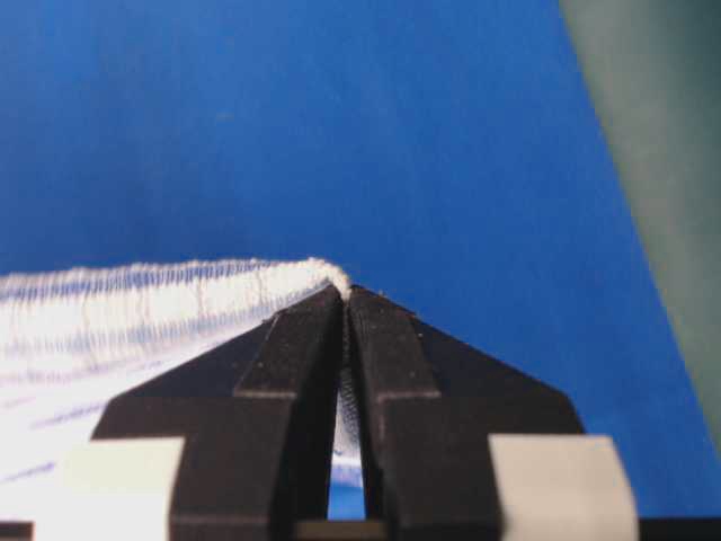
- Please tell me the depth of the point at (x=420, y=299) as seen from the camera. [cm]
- Approximately 30 centimeters
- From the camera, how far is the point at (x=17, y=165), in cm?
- Approximately 29 centimeters
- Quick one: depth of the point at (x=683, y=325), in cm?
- Approximately 31 centimeters
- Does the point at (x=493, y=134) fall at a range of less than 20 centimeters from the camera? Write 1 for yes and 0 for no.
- 0
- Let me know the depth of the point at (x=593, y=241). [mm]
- Approximately 318 millimeters
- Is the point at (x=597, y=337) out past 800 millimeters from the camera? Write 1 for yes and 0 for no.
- 0
